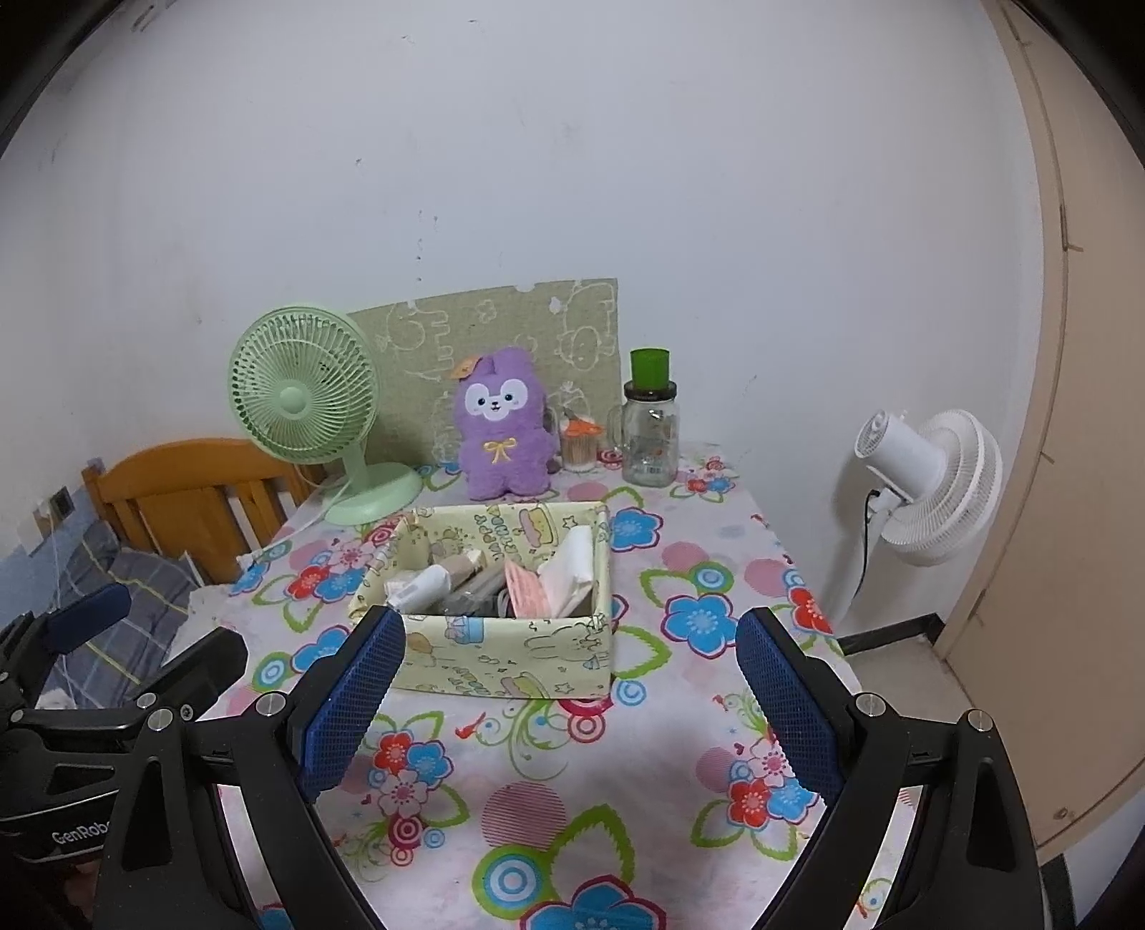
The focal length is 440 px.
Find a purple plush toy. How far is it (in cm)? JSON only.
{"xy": [499, 405], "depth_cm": 59.7}
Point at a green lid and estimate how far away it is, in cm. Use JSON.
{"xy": [650, 363], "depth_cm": 53.6}
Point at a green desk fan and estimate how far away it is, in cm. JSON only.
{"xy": [304, 375], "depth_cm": 43.8}
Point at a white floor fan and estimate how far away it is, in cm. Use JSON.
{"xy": [939, 469], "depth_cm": 52.4}
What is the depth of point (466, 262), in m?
0.58
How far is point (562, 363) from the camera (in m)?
0.66
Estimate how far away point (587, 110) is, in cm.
46.4
